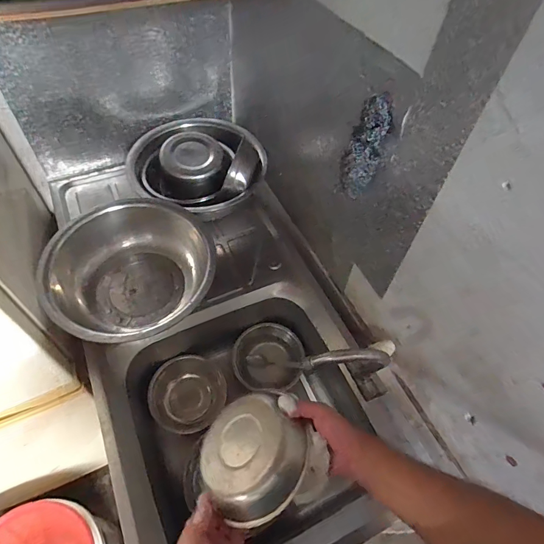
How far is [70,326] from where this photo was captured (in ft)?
2.19

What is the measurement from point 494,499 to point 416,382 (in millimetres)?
288

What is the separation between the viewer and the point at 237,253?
0.94m

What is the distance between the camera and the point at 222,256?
3.026 feet

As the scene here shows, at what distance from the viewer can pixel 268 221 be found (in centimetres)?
101.6

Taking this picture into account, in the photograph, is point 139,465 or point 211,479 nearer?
point 211,479

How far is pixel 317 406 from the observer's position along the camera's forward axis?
0.52 m

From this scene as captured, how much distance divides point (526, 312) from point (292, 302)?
0.51 meters

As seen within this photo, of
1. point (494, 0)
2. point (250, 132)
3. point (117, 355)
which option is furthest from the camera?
point (250, 132)

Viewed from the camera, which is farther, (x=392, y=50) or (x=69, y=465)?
(x=69, y=465)

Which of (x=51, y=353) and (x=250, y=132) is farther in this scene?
(x=250, y=132)

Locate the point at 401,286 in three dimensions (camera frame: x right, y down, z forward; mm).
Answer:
(215, 23, 635)

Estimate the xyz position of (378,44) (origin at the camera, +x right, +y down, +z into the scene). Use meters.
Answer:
(0.139, -0.298, 0.498)

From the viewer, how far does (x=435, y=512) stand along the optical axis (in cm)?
41.6

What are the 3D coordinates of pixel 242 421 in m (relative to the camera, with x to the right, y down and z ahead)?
(-0.043, 0.213, 0.542)

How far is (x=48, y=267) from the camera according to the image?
742mm

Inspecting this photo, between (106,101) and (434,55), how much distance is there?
0.81 metres

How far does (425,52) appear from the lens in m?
0.44

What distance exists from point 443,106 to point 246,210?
66.3 cm

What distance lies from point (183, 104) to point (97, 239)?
1.625ft

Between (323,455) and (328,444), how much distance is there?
0.02 metres

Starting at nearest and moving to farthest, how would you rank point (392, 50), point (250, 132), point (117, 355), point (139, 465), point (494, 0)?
point (494, 0)
point (392, 50)
point (139, 465)
point (117, 355)
point (250, 132)

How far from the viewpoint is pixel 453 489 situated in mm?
419
